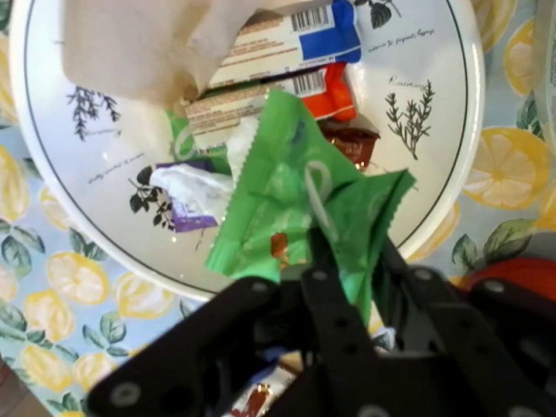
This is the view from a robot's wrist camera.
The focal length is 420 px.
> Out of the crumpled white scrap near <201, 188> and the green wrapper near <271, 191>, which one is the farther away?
the crumpled white scrap
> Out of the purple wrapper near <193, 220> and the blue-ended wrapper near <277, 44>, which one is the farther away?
the purple wrapper
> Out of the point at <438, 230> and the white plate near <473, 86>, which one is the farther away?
the point at <438, 230>
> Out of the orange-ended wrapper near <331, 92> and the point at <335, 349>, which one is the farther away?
the orange-ended wrapper near <331, 92>
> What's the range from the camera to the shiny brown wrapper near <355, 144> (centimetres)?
33.0 centimetres
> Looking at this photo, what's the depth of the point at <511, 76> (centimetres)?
32.4 centimetres
